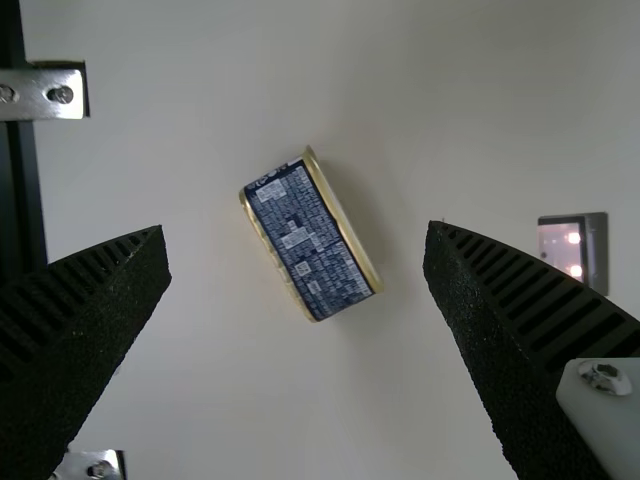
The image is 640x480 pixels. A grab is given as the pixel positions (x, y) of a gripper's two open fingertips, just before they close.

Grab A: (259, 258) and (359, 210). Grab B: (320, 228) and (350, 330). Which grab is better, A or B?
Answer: A

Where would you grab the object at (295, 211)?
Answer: [[261, 262], [360, 208]]

